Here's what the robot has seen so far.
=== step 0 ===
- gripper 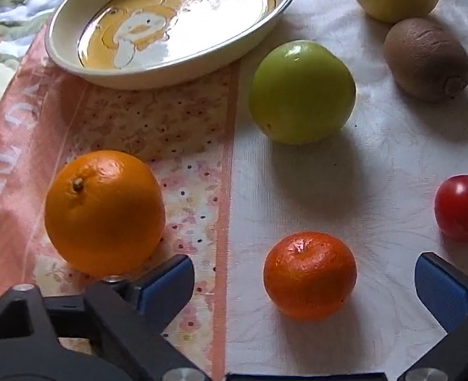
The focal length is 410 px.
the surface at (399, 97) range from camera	23.7 centimeters
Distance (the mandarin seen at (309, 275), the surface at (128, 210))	8.3 centimeters
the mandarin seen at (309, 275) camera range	15.8 centimeters
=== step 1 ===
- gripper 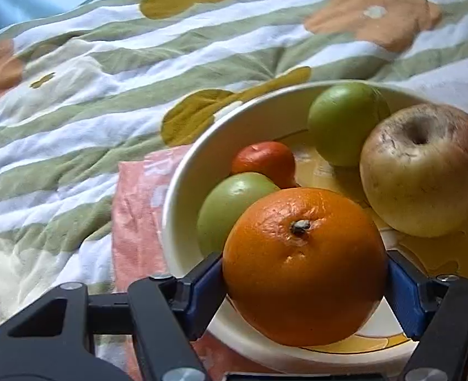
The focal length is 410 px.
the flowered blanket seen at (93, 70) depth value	79.9 centimeters
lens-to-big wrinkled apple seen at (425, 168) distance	17.8 centimeters
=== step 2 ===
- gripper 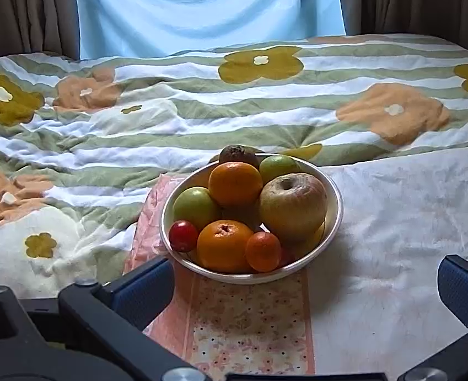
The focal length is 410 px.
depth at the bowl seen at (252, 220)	44.1 centimeters
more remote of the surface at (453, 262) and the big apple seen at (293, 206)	the big apple seen at (293, 206)
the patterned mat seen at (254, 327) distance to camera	37.5 centimeters
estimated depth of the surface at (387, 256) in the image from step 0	18.5 centimeters
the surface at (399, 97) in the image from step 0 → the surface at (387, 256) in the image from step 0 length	10.8 centimeters
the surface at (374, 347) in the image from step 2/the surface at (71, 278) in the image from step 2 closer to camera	the surface at (374, 347) in the image from step 2
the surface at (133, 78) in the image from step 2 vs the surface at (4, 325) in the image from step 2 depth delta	119.0 centimeters
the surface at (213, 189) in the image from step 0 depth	22.3 centimeters
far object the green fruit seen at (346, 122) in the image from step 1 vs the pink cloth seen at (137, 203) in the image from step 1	the pink cloth
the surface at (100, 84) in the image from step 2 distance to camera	131.7 centimeters
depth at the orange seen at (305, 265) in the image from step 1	12.2 centimeters
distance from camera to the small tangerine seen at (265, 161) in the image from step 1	24.2 centimeters
